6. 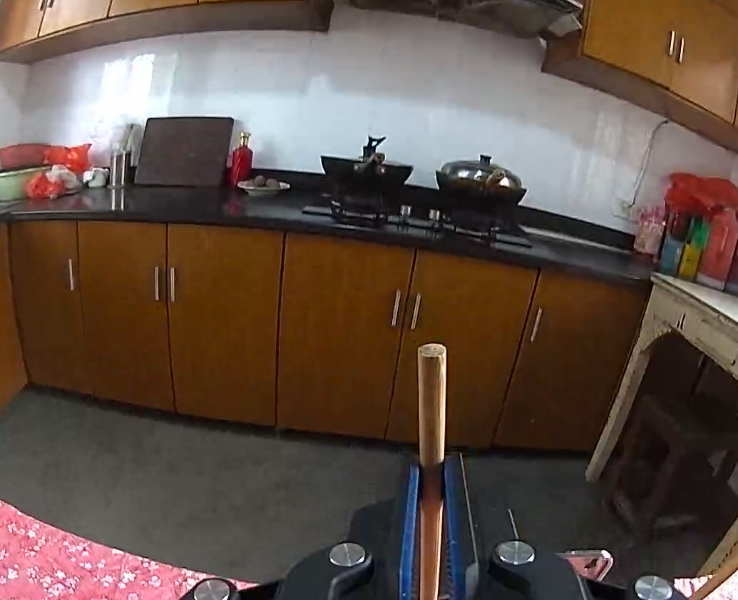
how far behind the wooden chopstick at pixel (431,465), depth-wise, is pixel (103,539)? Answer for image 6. 0.80 metres
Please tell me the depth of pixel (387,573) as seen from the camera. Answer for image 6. 0.07 metres
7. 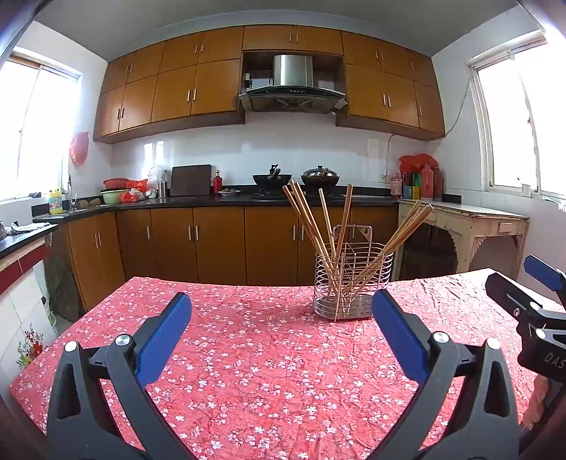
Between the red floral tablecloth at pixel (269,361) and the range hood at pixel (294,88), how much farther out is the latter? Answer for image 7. 1.16 metres
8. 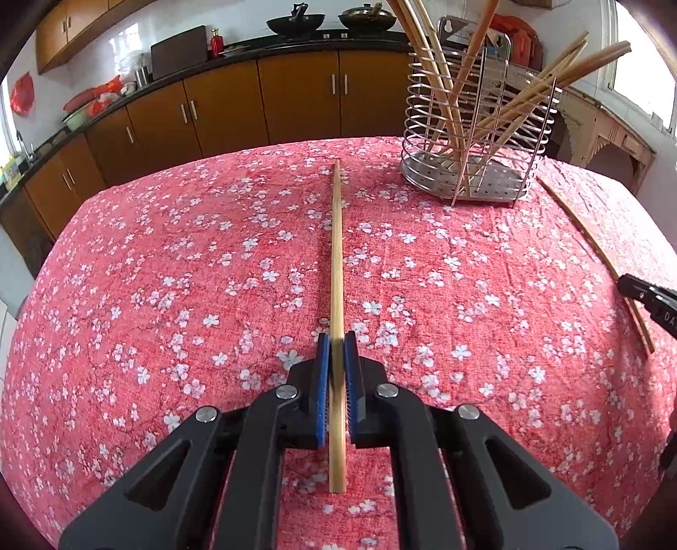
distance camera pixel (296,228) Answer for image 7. 1.54 metres
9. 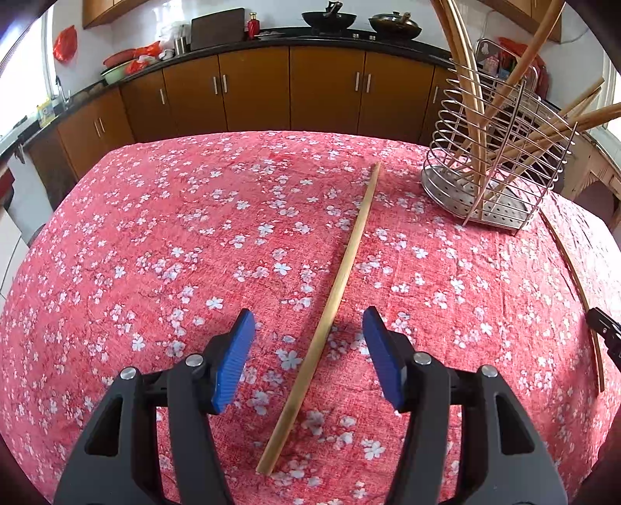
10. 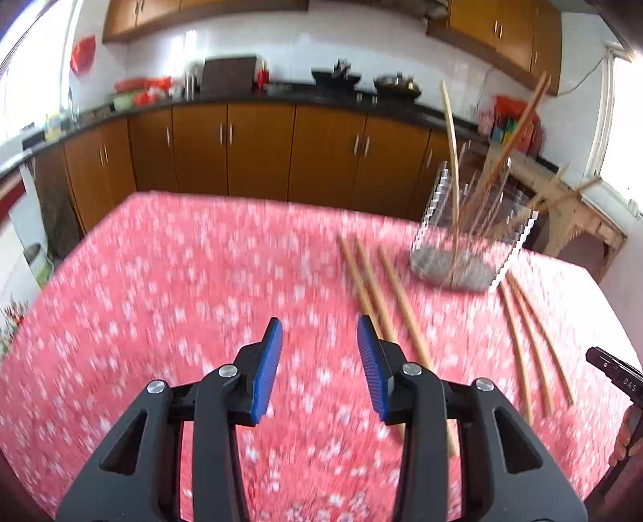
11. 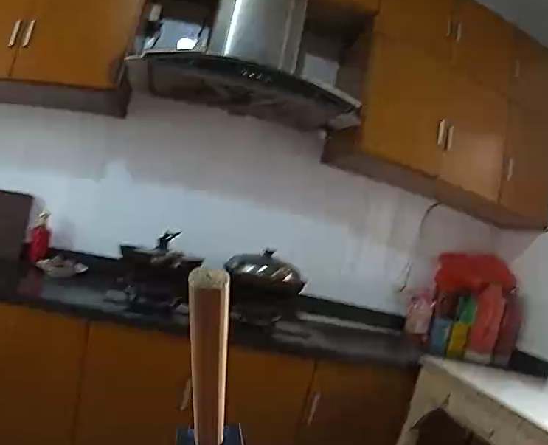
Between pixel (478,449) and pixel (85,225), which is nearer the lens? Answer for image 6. pixel (85,225)
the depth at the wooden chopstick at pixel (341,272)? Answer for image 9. 0.15 metres
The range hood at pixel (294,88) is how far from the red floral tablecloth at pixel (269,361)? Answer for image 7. 1.74 metres
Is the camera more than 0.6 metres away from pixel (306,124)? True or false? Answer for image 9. true
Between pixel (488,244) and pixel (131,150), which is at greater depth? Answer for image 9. pixel (131,150)
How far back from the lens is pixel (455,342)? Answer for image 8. 0.13 metres
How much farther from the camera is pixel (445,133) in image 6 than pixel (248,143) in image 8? 0.48 metres
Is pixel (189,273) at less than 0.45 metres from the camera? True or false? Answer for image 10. true
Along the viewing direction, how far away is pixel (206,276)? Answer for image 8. 0.16 metres
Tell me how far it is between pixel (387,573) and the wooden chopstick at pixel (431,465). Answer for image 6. 0.05 metres
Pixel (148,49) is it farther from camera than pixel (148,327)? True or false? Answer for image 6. true
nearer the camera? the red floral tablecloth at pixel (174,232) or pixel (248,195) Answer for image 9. the red floral tablecloth at pixel (174,232)
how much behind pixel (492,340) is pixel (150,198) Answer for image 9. 0.08 metres
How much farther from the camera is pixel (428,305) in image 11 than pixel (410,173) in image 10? 0.77 metres
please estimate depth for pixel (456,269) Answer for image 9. 0.15 metres
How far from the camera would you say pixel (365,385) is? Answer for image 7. 0.22 metres
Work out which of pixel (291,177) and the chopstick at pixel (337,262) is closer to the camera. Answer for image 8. the chopstick at pixel (337,262)
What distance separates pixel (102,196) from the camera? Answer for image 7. 1.69 metres
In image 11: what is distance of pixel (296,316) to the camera 1.96 metres
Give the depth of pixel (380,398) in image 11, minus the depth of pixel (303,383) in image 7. 1.30 metres
